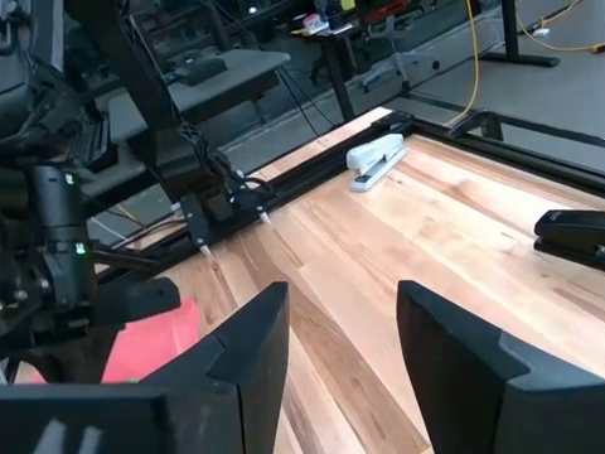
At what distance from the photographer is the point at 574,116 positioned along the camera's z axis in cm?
222.2

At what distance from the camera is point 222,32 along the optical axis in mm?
1441

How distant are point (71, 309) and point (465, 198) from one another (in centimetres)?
45.9

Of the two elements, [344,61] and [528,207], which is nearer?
[528,207]

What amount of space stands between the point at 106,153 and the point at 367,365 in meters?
0.908

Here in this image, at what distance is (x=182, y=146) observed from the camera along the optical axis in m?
0.584

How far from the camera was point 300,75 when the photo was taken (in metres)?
3.696

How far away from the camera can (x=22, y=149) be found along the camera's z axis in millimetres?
269

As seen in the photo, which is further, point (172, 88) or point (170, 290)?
point (172, 88)

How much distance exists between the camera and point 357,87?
11.838 feet

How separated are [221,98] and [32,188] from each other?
0.758 metres

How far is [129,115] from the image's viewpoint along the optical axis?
3.338ft

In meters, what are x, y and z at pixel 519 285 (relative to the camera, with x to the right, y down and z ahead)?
(0.211, 0.057, 0.392)

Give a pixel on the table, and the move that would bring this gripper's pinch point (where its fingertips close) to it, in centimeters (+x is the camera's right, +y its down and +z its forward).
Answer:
(338, 331), offset (2.6, 9.1, 32.0)

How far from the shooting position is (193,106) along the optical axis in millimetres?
959

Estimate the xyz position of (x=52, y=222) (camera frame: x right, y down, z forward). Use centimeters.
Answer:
(-16.9, -0.3, 27.7)

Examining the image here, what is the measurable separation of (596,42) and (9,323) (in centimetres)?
375.2

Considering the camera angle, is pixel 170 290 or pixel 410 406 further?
pixel 410 406
